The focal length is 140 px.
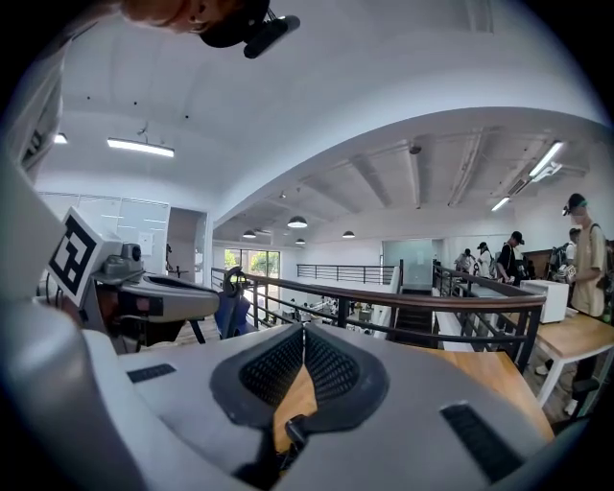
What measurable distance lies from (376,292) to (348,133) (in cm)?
120.7

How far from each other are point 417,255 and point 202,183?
8.076 metres

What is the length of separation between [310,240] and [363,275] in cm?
324.1

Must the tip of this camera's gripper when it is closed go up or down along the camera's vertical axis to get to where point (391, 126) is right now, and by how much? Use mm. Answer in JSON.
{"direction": "up", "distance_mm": 911}

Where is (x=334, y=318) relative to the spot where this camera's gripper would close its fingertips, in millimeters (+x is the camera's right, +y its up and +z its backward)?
(215, -466, -916)

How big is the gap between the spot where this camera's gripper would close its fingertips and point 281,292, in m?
7.563

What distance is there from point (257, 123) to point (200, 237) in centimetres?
294.5

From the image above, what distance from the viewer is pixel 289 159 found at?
4.573ft

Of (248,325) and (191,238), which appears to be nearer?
(248,325)

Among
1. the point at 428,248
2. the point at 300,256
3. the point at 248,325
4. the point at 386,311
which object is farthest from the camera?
the point at 300,256

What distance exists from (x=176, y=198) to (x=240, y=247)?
3.610 metres

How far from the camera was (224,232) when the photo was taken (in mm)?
5488

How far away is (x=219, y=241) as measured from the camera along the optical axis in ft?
16.945

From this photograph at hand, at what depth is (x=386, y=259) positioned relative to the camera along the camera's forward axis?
6.230 metres

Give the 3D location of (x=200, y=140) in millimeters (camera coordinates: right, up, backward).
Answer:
(-2154, 2222, -2092)

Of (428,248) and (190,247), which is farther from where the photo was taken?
(428,248)

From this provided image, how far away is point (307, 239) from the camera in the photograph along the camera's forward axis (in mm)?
7753

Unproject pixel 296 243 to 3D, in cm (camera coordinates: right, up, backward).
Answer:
(-51.0, 37.2, -738.1)

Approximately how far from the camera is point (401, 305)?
28.38 inches

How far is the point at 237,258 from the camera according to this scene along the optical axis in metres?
6.226

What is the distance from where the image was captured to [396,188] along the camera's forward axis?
13.280 ft

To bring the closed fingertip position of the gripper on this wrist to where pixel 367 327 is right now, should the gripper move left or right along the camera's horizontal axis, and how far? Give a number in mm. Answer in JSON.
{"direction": "right", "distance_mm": 413}

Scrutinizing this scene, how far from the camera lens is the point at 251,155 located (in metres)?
2.111

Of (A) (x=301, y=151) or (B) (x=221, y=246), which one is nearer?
(A) (x=301, y=151)

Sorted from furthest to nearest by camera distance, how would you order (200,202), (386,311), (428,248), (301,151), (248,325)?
(428,248) → (386,311) → (200,202) → (248,325) → (301,151)

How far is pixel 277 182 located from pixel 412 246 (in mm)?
6489

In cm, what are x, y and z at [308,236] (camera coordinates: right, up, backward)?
(8.7, 75.3, -773.2)
